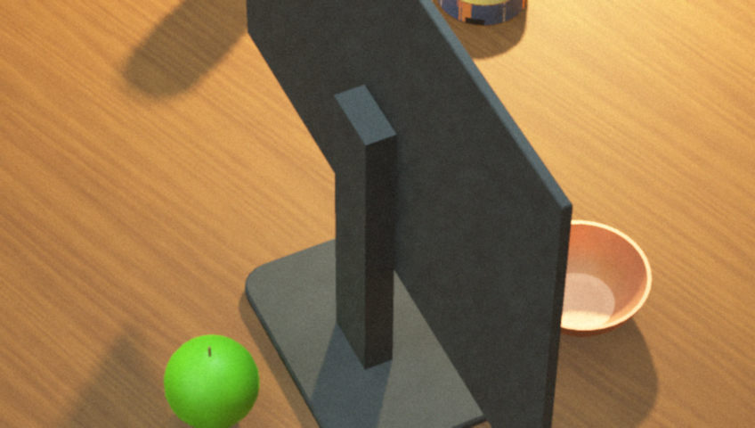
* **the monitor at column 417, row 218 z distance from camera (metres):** 1.92
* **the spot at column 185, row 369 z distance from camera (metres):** 2.02
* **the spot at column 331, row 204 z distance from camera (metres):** 2.22
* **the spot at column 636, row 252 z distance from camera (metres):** 2.13
